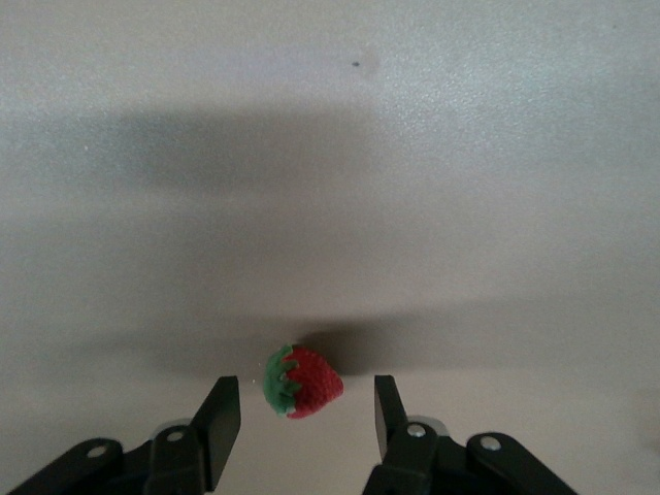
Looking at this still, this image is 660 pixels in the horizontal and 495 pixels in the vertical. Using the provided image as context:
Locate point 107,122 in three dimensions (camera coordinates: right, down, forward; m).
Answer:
(-0.090, -0.051, 0.159)

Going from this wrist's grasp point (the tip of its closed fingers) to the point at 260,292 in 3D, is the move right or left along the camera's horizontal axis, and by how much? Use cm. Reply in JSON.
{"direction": "left", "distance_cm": 2.2}

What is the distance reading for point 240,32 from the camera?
14.8 cm

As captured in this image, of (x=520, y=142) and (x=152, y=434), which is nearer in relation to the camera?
(x=520, y=142)

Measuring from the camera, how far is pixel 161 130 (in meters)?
0.16

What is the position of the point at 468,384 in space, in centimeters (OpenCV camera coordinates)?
(6.6, 6.6, 19.3)

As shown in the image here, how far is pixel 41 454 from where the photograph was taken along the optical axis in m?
0.21

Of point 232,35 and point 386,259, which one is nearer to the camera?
point 232,35

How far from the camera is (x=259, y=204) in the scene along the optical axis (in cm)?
16.8

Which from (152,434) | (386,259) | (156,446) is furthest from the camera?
(152,434)

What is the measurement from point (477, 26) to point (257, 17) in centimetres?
8.1

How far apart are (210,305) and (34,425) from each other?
0.406 ft

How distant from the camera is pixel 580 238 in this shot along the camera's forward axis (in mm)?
169

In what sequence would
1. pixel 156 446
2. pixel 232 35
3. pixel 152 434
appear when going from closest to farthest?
pixel 156 446
pixel 232 35
pixel 152 434

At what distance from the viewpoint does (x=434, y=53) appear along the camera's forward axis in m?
0.15

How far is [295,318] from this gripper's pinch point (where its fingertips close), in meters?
0.04

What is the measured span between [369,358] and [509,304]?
0.07 meters

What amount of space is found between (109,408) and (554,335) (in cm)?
22.3

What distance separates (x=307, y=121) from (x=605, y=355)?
174 millimetres

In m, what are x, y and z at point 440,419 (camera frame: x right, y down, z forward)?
(0.054, 0.086, 0.200)

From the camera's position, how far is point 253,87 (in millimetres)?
154

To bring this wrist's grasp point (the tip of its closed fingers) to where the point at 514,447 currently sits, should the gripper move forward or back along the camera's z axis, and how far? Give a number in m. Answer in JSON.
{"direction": "back", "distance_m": 0.060}

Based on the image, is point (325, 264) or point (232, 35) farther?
point (325, 264)

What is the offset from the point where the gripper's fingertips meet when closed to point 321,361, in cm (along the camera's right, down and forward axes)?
(0.6, -1.1, 1.0)

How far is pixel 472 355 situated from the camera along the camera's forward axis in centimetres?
18.8

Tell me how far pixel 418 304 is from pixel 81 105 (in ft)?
0.53

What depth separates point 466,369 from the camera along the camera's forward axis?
0.19 meters
